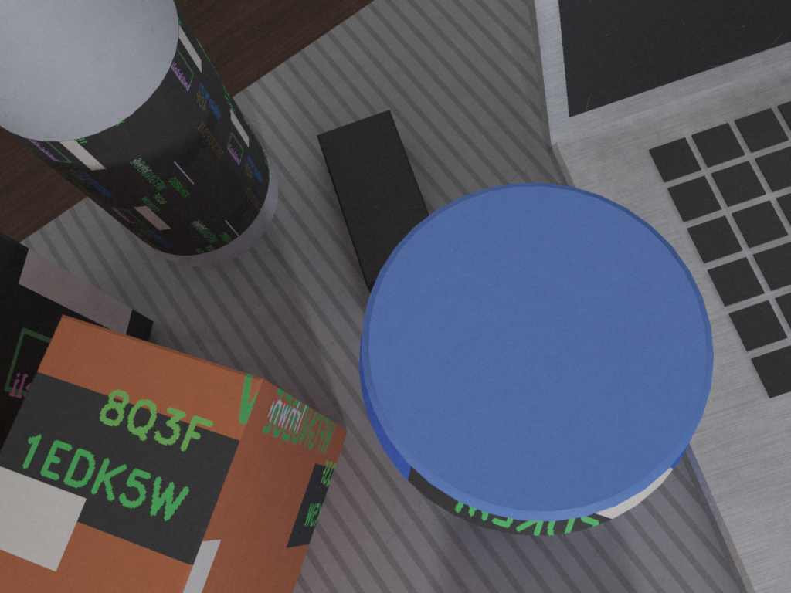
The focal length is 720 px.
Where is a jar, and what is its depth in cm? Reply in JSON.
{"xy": [535, 358], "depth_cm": 16.1}
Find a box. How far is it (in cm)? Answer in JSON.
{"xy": [373, 188], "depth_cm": 29.9}
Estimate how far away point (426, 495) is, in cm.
17.4
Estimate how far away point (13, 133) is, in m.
0.22
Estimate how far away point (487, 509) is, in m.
0.15
